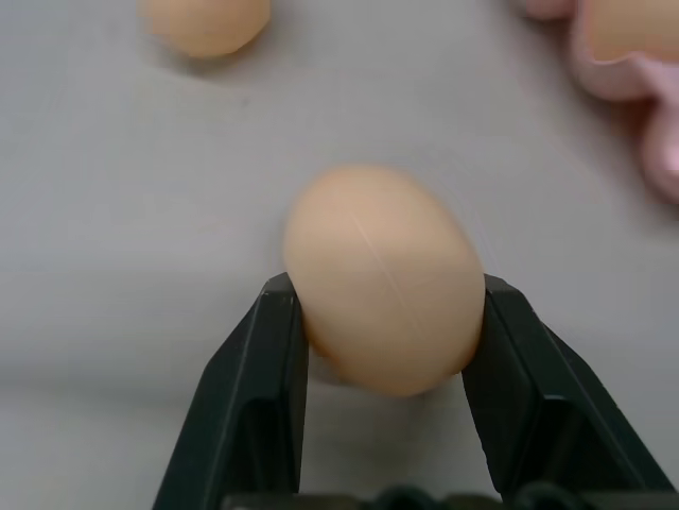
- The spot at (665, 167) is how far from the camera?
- Roughly 11.7 cm.
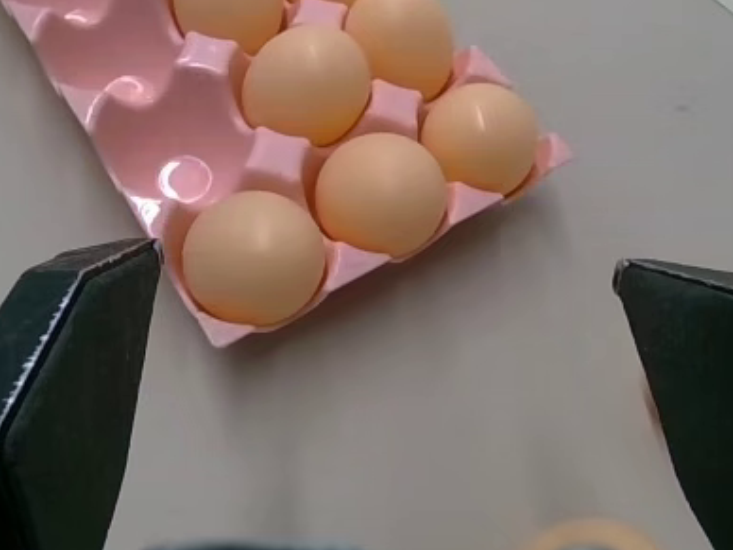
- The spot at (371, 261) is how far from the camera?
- Roughly 21.5 cm.
